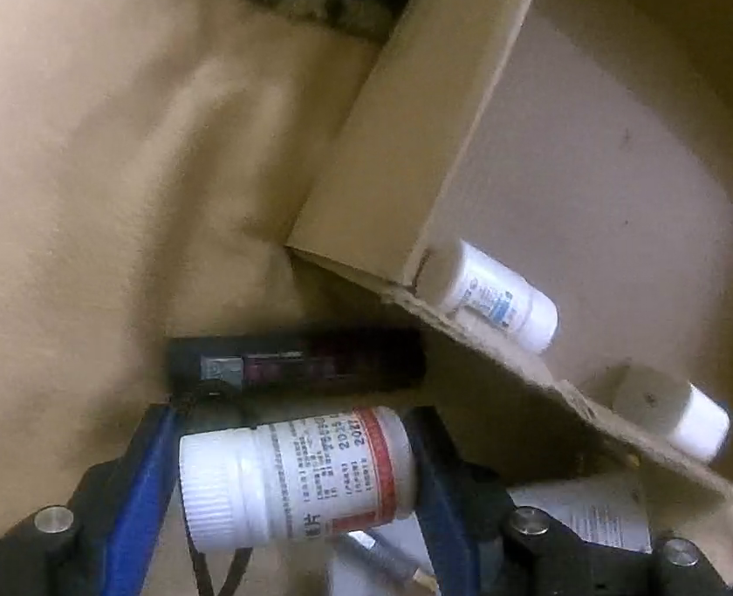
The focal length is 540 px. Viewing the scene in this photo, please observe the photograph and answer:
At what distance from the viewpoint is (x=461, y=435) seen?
183 millimetres

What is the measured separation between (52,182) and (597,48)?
0.720 ft

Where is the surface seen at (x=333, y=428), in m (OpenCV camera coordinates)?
(-0.006, 0.025, 0.102)

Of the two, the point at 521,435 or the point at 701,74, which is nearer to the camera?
the point at 521,435

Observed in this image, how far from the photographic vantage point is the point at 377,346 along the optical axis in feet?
0.55

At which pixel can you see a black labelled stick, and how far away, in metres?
(297, 361), 0.153 metres

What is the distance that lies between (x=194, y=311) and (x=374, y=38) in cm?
12.5

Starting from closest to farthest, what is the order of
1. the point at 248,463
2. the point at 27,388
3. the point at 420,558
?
the point at 248,463 < the point at 27,388 < the point at 420,558

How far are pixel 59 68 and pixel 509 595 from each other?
184mm

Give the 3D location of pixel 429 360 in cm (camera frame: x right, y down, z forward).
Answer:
(2.2, 2.1, 18.1)

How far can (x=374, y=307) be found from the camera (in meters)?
0.17

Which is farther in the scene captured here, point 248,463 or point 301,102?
point 301,102

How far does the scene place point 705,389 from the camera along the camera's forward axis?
0.25 metres

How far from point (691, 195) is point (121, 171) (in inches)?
9.85

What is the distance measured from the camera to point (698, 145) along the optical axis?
22.7 centimetres

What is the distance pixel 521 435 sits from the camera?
0.638 feet

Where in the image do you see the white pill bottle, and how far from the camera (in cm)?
(297, 484), 9.4 cm

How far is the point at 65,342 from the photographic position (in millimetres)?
132

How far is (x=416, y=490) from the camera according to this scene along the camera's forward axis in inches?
3.99
